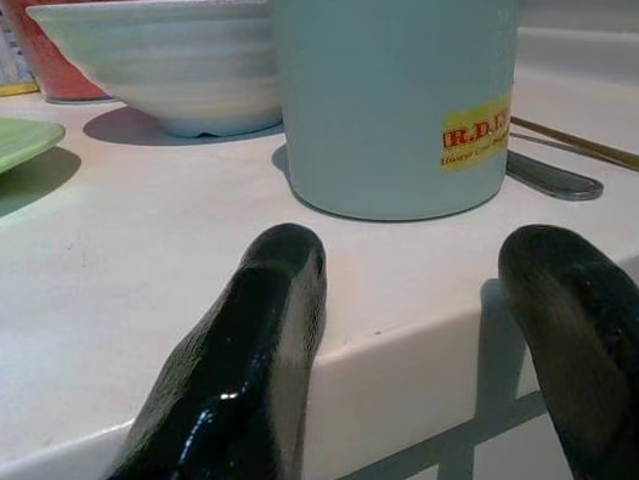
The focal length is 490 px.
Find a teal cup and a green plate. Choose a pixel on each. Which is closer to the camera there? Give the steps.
Teal cup: at (396, 20), depth ~ 13.0 cm
Green plate: at (26, 146), depth ~ 19.4 cm
Comparison: 13.0 < 19.4
Closer to the camera: teal cup
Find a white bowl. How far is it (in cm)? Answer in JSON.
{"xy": [191, 62], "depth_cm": 22.1}
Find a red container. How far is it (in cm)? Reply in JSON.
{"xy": [61, 83], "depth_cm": 37.6}
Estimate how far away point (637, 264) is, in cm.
13.6
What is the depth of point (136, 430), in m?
0.06
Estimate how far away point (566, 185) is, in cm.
17.6
